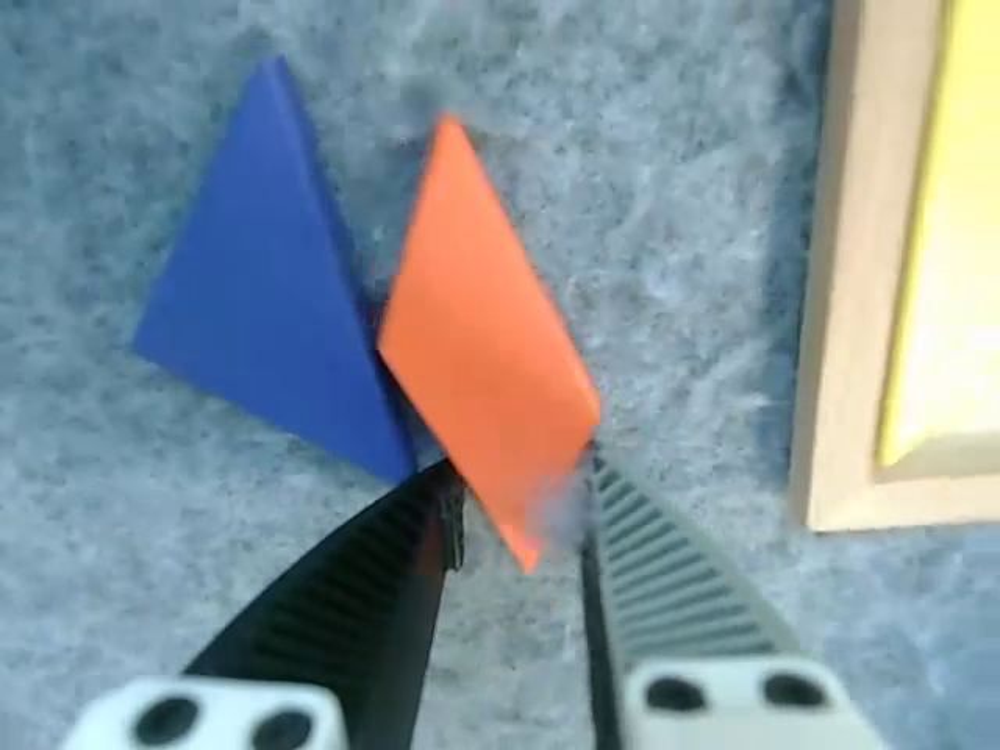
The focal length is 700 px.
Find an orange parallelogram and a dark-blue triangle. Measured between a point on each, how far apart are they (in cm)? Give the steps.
Orange parallelogram: pixel (477, 328), depth: about 10.4 cm
Dark-blue triangle: pixel (266, 299), depth: about 10.5 cm
Difference in the image plane: about 3.2 cm
Depth difference = 10.5 - 10.4 = 0.1 cm
Total distance = sqrt(difference in the image plane^2 + depth difference^2) = sqrt(3.2^2 + 0.1^2) = 3.2 cm
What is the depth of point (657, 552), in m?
0.097
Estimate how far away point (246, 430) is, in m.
0.121
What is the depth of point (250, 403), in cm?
11.2
